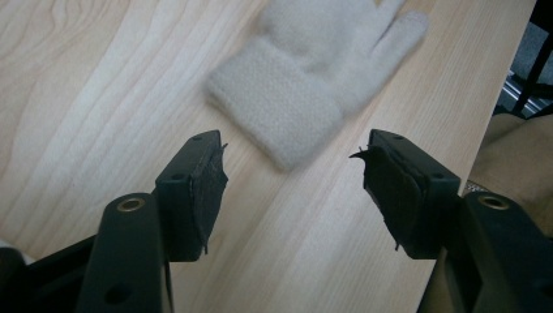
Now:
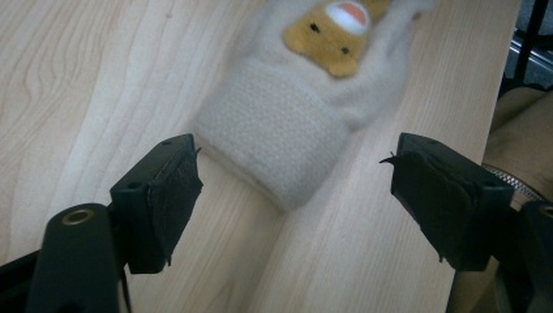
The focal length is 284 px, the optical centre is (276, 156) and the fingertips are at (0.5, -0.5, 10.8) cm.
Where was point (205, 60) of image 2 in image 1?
[229, 23]
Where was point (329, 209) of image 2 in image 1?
[326, 181]
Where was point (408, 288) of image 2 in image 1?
[391, 268]
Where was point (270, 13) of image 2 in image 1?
[290, 2]
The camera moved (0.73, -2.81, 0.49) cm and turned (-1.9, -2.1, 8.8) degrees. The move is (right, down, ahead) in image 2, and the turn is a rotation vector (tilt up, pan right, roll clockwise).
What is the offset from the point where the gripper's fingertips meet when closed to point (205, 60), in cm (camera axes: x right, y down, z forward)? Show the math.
Match in image 1: (229, 23)
Lens distortion: small
Corrected for the turn = (229, 23) rotated by (1.9, 2.1, -8.8) degrees = (218, 20)
Disparity in y = 20 − 60 = -40 px
Pixels from centre = 20 − 156 = -136 px
Depth = (focal length × move down − pixels from centre × move ahead) / disparity = (284 × (-2.81) − (-136) × 0.49) / (-40) = (-798.04 − (-66.64)) / (-40) = -731.4 / (-40) = 18.3 cm
Right of the camera = (x − centre x) × depth / focal length = (205 − 276) × 18.3 / 284 = -4.6 cm
Down from the camera = (y − centre y) × depth / focal length = (60 − 156) × 18.3 / 284 = -6.2 cm
From the fingertips = (right, down, depth) − fingertips = (-4.6, -6.2, 18.3) − (0.5, -0.5, 10.8) = (-5.1, -5.7, 7.5) cm
Between the fingers? no
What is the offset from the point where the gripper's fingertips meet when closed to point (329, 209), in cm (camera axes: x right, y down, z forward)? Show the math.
Match in image 1: (326, 181)
Lens distortion: small
Corrected for the turn = (326, 181) rotated by (1.9, 2.1, -8.8) degrees = (339, 163)
Disparity in y = 163 − 209 = -46 px
Pixels from centre = 163 − 156 = 7 px
Depth = (focal length × move down − pixels from centre × move ahead) / disparity = (284 × (-2.81) − 7 × 0.49) / (-46) = (-798.04 − 3.43) / (-46) = -801.47 / (-46) = 17.4 cm
Right of the camera = (x − centre x) × depth / focal length = (329 − 276) × 17.4 / 284 = 3.2 cm
Down from the camera = (y − centre y) × depth / focal length = (209 − 156) × 17.4 / 284 = 3.2 cm
From the fingertips = (right, down, depth) − fingertips = (3.2, 3.2, 17.4) − (0.5, -0.5, 10.8) = (2.7, 3.7, 6.6) cm
Between the fingers? no
